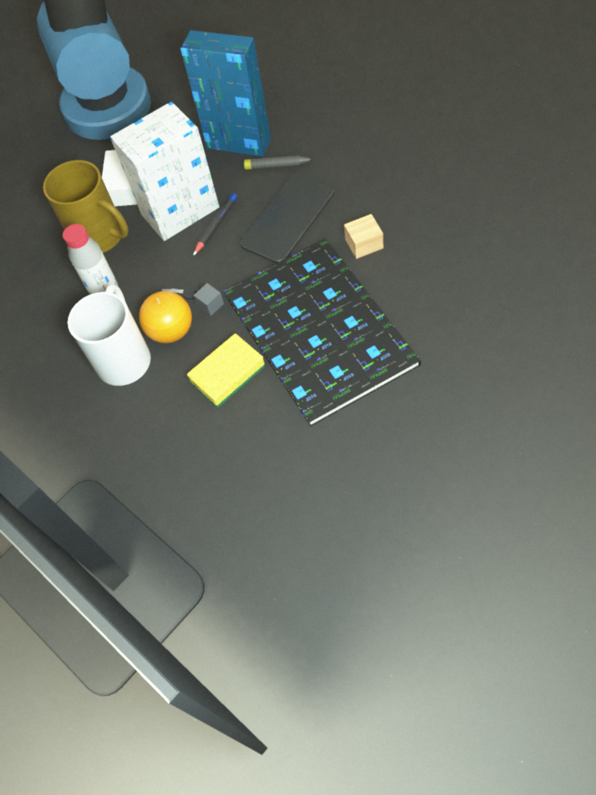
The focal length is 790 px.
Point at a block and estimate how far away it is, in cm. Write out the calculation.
Pixel: (209, 299)
Opposite edges: (199, 289), (217, 308)
Apparent span = √((217 − 199)² + (308 − 289)²) = 26 px
Real span ≈ 3.5 cm
Depth = focal length × real span / apparent span = 790 × 3.5 / 26 = 106.3 cm
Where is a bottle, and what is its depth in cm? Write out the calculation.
Pixel: (88, 259)
Opposite edges: (74, 265), (101, 251)
Apparent span = √((101 − 74)² + (265 − 251)²) = 30 px
Real span ≈ 4.1 cm
Depth = focal length × real span / apparent span = 790 × 4.1 / 30 = 108.0 cm
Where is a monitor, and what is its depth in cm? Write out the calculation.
Pixel: (133, 582)
Opposite edges: (69, 670), (176, 552)
Apparent span = √((176 − 69)² + (670 − 552)²) = 159 px
Real span ≈ 17.0 cm
Depth = focal length × real span / apparent span = 790 × 17.0 / 159 = 84.5 cm
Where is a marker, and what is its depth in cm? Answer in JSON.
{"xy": [216, 222], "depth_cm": 115.1}
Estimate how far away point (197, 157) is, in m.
1.080
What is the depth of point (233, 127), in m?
1.182
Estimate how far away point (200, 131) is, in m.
1.258
